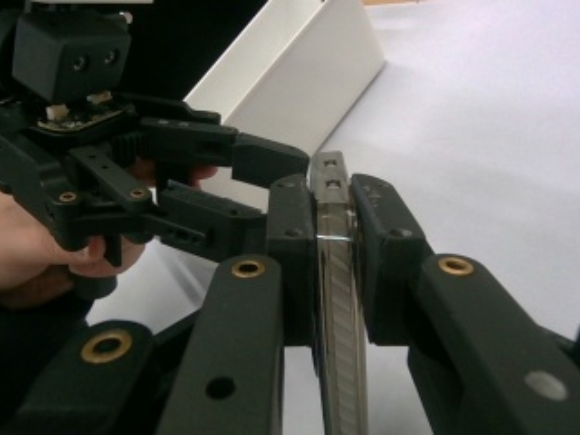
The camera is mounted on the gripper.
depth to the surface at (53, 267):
23.0 centimeters.
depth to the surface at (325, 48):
33.0 centimeters.
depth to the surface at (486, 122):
27.9 centimeters.
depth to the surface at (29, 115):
16.7 centimeters.
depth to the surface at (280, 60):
30.9 centimeters.
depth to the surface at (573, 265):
19.8 centimeters.
